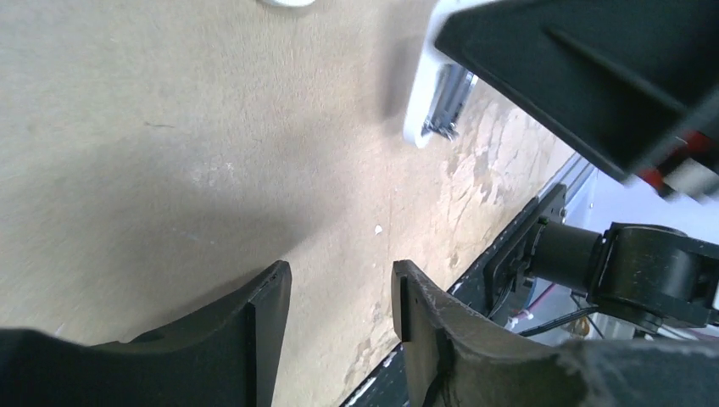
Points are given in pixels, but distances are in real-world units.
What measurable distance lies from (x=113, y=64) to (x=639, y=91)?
15.0 cm

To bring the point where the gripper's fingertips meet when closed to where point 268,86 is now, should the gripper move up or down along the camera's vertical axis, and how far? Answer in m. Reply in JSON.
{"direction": "up", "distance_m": 0.069}

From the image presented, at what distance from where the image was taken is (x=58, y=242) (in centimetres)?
9.8

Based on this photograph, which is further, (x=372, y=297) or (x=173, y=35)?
(x=372, y=297)

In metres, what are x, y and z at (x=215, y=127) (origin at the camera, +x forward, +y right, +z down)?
(0.123, -0.051, -0.027)

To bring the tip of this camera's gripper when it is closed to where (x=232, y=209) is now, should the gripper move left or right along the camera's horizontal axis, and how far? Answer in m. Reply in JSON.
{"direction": "left", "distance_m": 0.041}

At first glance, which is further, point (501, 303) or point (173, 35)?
point (501, 303)

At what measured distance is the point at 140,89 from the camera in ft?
0.34

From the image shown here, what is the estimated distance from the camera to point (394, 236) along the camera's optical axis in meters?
0.22

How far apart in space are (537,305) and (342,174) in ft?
1.24

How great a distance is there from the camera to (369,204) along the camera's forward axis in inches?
7.62

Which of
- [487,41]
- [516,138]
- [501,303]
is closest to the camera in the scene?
[487,41]

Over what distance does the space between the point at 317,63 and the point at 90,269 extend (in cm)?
10.6

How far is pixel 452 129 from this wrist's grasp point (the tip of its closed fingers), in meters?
0.08

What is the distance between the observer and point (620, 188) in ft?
1.94

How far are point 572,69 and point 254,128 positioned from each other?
0.11 m

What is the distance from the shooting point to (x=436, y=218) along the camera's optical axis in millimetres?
251

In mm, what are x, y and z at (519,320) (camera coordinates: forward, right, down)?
(432, 184, 136)

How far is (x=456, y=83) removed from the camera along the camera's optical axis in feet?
0.51

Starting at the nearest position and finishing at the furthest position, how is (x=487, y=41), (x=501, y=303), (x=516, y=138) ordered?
(x=487, y=41)
(x=516, y=138)
(x=501, y=303)

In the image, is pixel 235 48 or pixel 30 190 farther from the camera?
pixel 235 48

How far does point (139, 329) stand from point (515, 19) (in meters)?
0.16

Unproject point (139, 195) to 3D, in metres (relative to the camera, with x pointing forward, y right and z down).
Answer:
(0.110, -0.069, -0.004)

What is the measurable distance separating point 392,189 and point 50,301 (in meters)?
0.15

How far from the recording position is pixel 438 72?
151mm

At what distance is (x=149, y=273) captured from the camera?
0.387ft

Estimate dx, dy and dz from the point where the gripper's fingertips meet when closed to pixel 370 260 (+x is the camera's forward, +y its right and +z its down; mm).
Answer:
(58, 11, 5)
